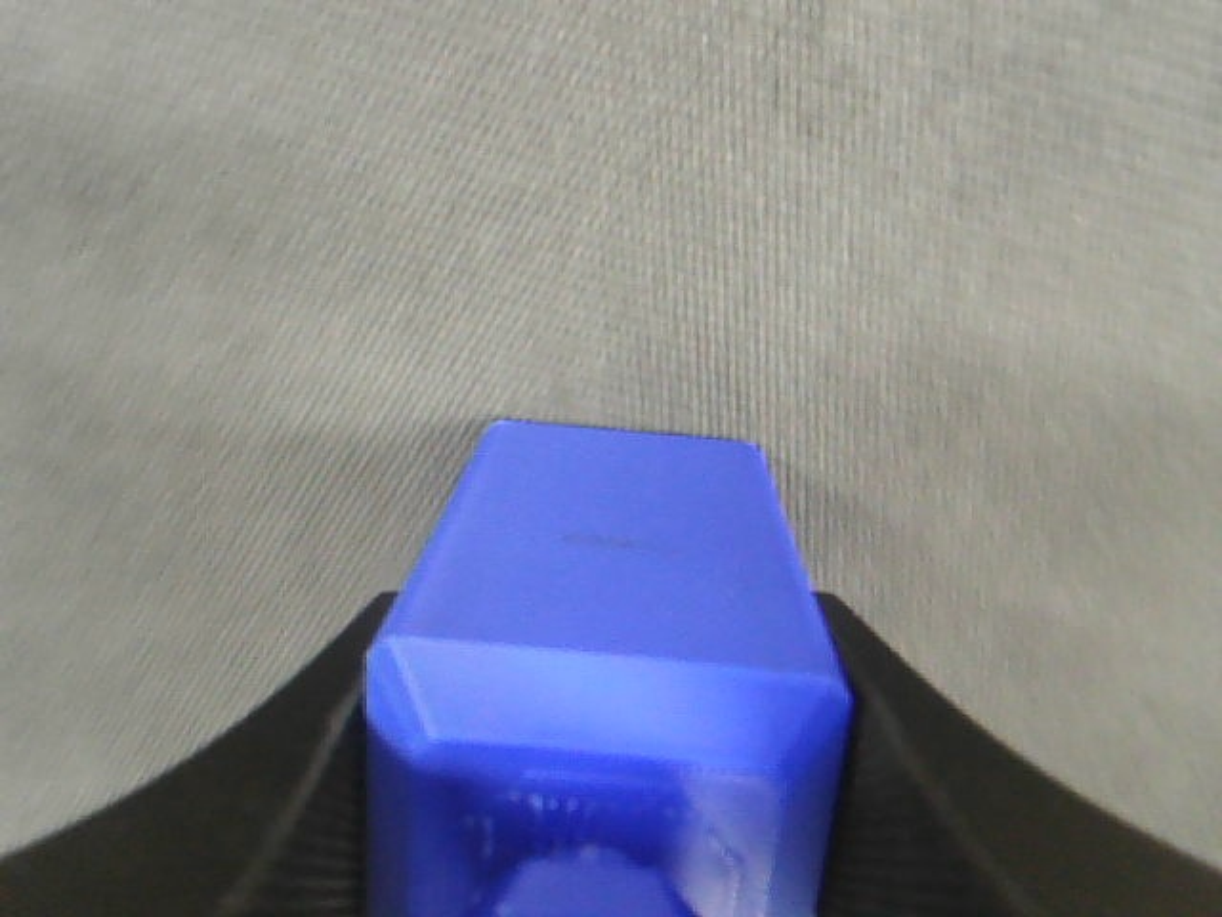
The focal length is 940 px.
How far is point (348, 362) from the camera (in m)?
0.170
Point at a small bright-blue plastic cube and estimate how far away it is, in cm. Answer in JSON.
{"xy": [608, 705], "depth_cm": 8.6}
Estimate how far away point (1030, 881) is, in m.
0.062
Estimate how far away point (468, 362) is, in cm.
16.9
